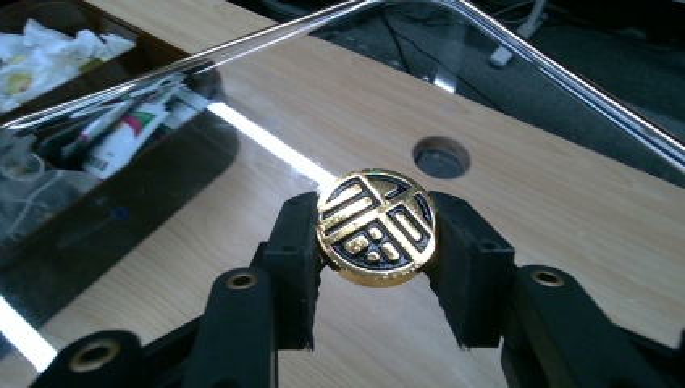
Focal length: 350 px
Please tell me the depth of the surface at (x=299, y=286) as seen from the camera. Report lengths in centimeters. ~7.3cm
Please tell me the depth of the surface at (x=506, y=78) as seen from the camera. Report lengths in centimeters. ~141.6cm
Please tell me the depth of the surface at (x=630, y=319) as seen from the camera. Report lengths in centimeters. ~22.3cm
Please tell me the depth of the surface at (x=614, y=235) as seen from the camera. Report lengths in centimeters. ~25.8cm
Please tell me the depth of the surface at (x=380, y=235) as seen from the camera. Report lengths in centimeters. ~8.8cm
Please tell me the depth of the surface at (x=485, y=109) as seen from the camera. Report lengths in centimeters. ~34.0cm
